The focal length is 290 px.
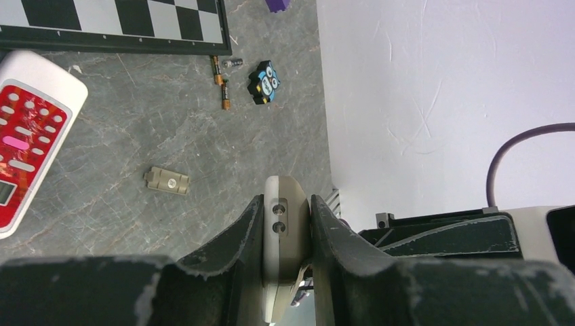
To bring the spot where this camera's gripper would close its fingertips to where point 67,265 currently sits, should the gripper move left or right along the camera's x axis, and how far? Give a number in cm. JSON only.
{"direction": "left", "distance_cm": 2.4}

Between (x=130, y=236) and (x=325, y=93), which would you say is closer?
(x=130, y=236)

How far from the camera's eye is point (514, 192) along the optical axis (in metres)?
0.670

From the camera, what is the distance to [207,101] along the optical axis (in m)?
0.395

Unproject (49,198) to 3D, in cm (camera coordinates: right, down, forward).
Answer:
(-20.0, 2.8, 23.8)

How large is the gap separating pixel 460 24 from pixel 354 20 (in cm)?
23.7

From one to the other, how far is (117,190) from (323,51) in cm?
62.3

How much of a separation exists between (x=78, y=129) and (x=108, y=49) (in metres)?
0.075

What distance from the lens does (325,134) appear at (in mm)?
777

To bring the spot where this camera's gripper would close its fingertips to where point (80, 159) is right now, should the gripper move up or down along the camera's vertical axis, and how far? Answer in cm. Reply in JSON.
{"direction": "up", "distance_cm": 2.2}

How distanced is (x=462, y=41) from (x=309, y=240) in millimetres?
696

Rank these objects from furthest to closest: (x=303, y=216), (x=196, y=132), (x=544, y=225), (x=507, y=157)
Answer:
1. (x=507, y=157)
2. (x=196, y=132)
3. (x=544, y=225)
4. (x=303, y=216)

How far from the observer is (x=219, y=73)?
1.320 ft

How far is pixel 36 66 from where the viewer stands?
216mm

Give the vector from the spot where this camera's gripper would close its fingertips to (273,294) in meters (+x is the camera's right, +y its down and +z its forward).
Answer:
(-0.006, 0.036, -0.027)

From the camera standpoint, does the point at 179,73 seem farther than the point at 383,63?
No

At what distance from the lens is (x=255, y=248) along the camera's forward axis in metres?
0.093

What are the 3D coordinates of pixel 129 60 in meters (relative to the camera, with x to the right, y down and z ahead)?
(-0.166, -0.105, 0.296)

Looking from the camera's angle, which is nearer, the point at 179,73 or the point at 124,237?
the point at 124,237

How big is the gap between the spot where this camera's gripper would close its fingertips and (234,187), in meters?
0.312

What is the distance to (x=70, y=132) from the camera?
250 millimetres

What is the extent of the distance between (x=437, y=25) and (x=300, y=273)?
2.334ft

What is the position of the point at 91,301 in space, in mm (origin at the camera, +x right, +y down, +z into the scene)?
(-22, 15, 31)

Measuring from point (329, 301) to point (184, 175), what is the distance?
0.323 metres

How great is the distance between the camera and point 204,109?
39.0 cm

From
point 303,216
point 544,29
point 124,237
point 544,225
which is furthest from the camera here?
point 544,29

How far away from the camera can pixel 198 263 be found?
7.0 cm
